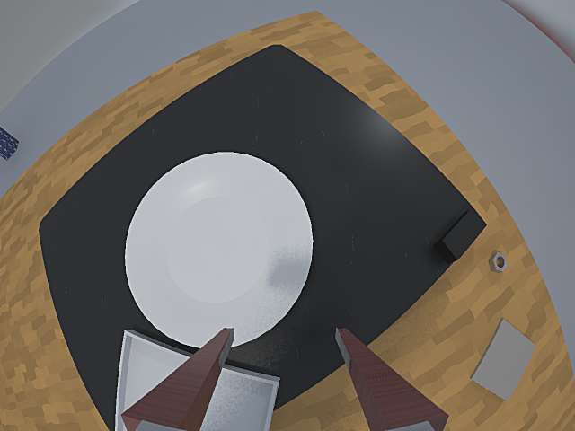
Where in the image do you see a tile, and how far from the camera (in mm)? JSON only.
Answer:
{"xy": [503, 361], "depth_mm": 181}

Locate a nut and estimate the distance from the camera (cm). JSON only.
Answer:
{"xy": [494, 264], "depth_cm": 21.3}

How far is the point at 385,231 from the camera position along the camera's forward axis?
9.76 inches

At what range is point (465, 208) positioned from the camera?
246mm

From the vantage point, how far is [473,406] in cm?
17.3

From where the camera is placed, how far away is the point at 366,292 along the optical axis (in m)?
0.23

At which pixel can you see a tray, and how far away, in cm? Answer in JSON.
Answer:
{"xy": [228, 399], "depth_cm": 20.3}

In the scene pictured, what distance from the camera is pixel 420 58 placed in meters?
1.48

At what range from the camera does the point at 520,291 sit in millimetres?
207

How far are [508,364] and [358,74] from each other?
0.41m

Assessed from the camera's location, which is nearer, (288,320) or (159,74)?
(288,320)

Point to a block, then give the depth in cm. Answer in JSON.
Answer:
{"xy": [460, 236], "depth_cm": 21.3}

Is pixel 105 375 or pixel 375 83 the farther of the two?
pixel 375 83

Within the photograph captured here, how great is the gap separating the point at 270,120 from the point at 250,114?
0.03 metres

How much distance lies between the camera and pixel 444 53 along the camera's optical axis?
1.50 metres

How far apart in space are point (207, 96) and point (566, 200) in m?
2.06

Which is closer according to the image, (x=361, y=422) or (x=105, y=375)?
(x=361, y=422)

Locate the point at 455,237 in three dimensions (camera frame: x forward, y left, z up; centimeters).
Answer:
(21.3, -15.8, -2.1)

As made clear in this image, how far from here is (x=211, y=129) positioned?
1.027ft

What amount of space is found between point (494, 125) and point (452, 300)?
5.530 ft

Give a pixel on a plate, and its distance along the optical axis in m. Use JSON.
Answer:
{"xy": [218, 249], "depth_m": 0.254}

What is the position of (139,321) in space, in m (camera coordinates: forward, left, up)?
(0.239, 0.161, -0.115)
